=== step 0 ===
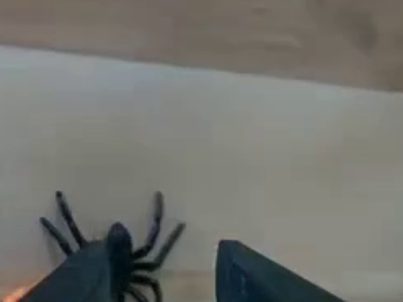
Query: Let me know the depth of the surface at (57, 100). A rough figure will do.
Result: 96 mm.
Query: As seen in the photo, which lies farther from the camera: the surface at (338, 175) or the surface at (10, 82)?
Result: The surface at (338, 175).
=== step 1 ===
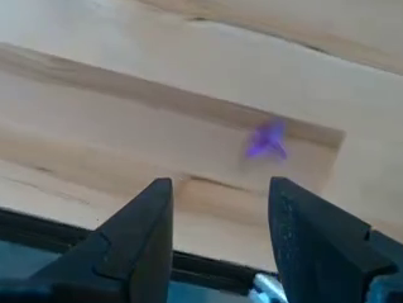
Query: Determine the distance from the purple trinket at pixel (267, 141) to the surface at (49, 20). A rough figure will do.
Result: 125 mm.
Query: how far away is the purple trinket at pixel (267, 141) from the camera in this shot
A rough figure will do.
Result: 219 mm.
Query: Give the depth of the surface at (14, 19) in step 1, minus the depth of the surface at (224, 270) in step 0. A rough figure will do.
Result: 92 mm.
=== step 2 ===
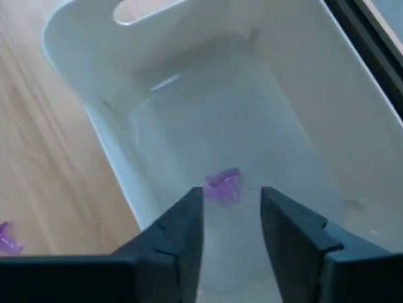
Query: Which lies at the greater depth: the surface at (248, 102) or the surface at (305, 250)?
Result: The surface at (248, 102).
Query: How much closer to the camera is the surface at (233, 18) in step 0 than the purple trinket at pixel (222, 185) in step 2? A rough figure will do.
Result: 95 mm.
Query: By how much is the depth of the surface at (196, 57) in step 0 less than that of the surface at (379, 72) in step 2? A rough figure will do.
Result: 101 mm.
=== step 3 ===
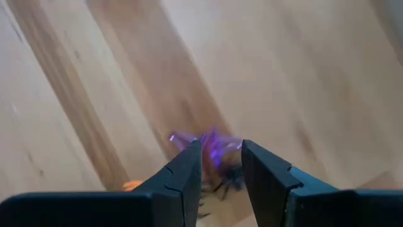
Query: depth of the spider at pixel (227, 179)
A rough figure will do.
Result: 131 mm.
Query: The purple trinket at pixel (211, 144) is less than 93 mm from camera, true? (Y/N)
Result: N.
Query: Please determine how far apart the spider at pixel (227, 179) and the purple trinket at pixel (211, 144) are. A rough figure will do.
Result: 25 mm.
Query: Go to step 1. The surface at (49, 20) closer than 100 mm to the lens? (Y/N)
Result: N.
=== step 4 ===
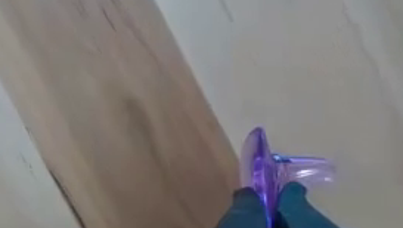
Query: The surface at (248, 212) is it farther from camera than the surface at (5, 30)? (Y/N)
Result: N.
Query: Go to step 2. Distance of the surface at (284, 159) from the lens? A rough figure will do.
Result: 206 mm.
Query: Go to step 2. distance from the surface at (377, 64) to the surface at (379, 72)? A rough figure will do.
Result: 7 mm.
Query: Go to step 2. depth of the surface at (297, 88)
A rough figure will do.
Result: 190 mm.
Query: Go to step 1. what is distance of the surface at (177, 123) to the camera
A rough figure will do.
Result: 214 mm.
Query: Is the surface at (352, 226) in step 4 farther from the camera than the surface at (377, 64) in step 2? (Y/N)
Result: N.
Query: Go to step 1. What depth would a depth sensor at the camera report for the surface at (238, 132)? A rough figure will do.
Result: 216 mm.
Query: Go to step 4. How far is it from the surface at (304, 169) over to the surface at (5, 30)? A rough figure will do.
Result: 84 mm.
